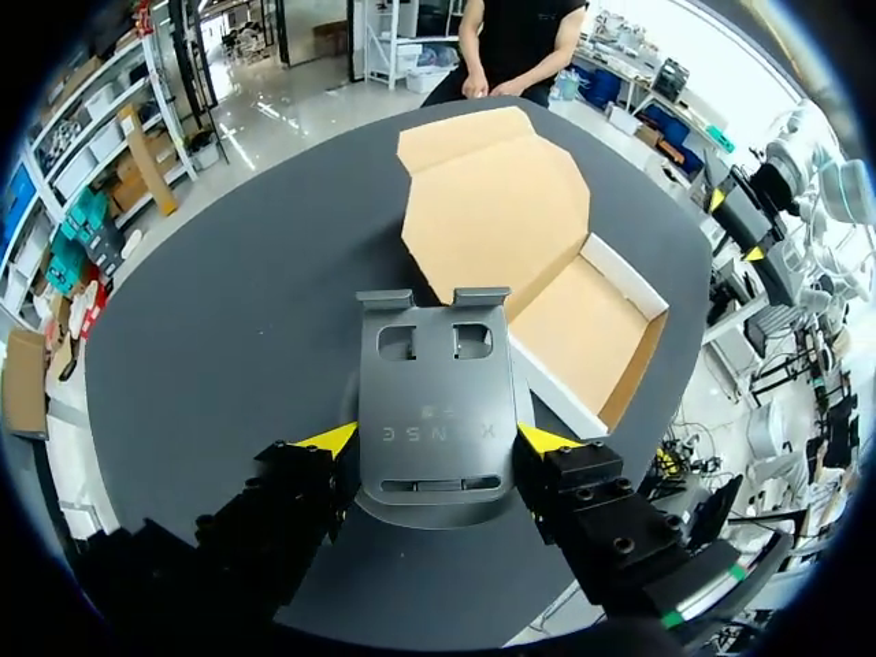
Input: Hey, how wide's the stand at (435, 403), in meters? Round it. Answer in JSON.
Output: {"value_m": 0.06}
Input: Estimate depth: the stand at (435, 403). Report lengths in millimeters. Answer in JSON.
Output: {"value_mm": 94}
